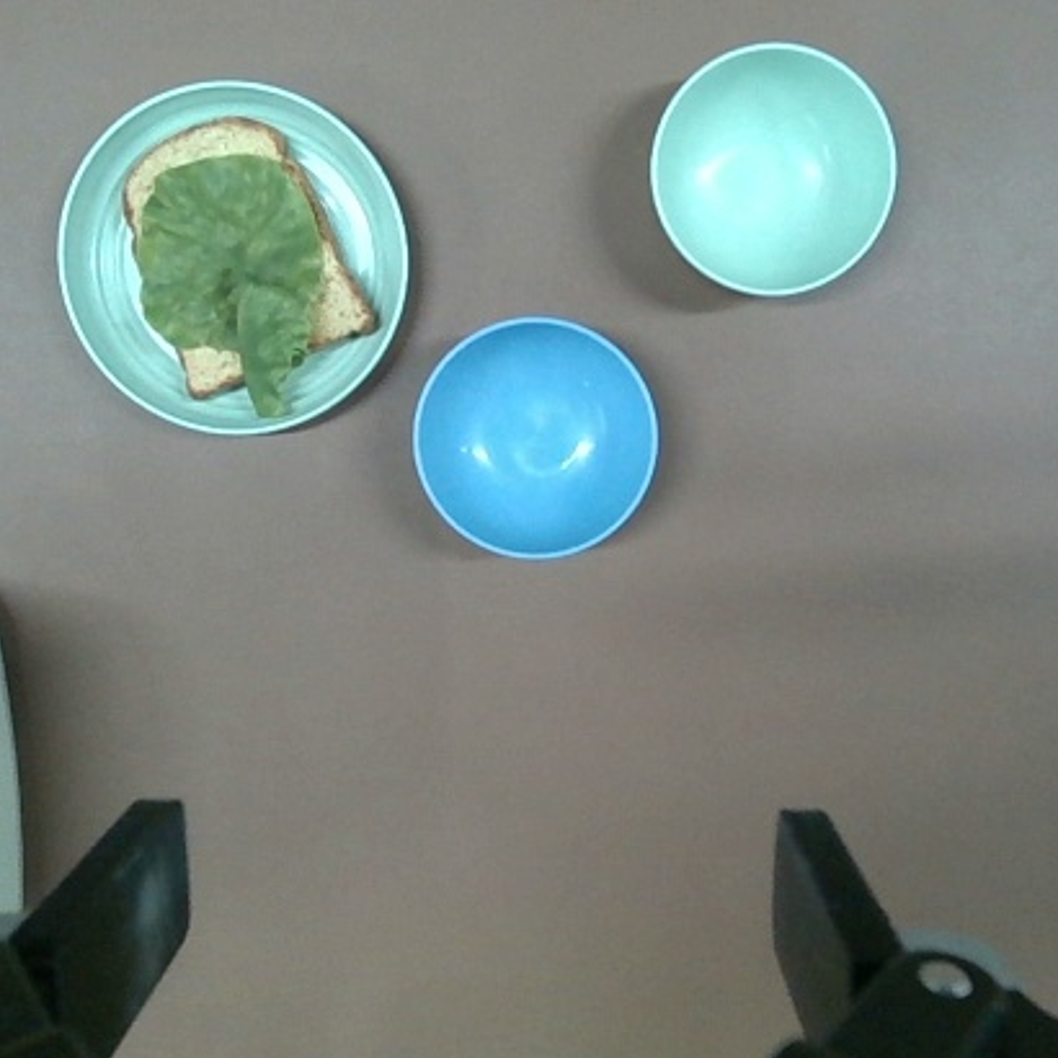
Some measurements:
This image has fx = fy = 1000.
1. will need to grip the bowl at (775, 153), how wide is it
13.2 centimeters
